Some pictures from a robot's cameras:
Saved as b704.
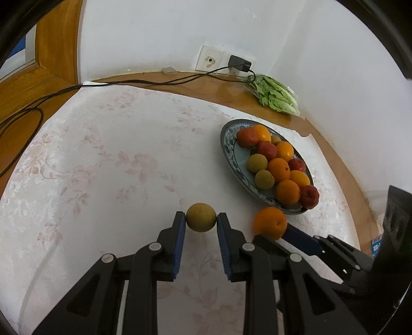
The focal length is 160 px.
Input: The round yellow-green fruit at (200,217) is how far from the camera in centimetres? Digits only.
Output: 11.5
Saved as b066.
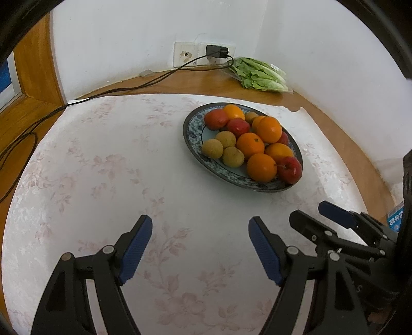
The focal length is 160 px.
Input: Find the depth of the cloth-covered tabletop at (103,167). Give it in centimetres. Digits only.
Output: 16.3
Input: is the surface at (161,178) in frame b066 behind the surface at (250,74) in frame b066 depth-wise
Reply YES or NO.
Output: NO
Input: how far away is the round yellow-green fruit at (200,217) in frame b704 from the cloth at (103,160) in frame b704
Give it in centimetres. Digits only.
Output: 12.0
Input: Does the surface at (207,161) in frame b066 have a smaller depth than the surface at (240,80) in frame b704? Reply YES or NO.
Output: YES
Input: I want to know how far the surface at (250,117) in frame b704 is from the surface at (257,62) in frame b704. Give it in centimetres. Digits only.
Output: 40.4
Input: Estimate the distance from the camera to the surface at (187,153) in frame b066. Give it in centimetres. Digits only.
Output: 19.3
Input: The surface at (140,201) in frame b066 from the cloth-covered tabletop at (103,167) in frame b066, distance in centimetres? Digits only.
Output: 6.9
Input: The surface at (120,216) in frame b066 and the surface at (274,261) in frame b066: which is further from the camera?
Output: surface at (120,216) in frame b066
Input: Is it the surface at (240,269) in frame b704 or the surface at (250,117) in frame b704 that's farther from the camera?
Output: surface at (250,117) in frame b704
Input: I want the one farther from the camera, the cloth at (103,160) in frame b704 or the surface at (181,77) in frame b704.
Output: surface at (181,77) in frame b704
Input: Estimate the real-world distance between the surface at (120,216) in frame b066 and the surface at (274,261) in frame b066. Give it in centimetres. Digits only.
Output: 13.3
